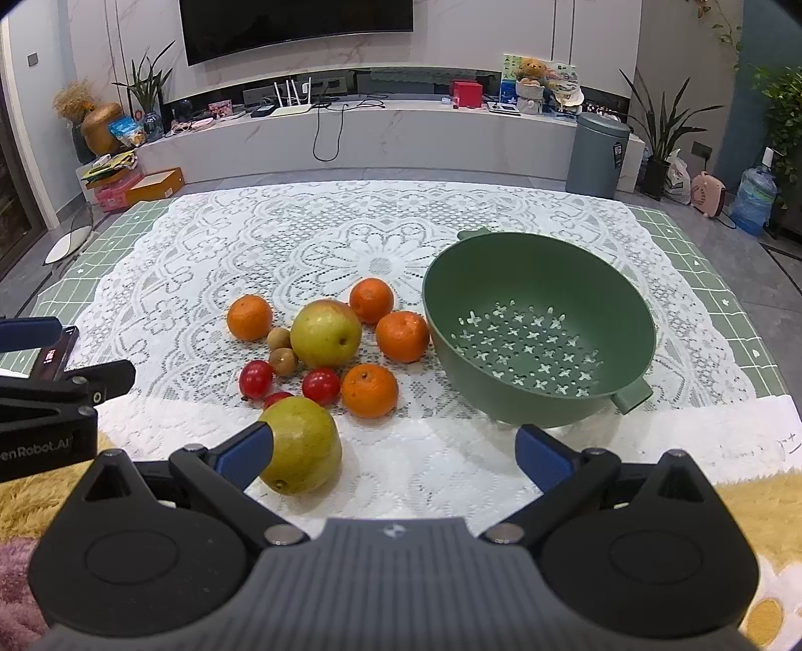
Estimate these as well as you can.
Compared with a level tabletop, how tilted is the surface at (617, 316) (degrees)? 75
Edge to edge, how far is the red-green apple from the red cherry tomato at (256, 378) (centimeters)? 2.5
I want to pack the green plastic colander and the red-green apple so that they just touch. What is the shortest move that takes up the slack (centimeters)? 5.5
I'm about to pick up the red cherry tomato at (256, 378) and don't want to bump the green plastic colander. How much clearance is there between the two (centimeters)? 13.5
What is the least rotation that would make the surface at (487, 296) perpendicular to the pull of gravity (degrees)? 68
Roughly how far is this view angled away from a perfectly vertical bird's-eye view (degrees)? 45
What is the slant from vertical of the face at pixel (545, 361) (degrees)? 89
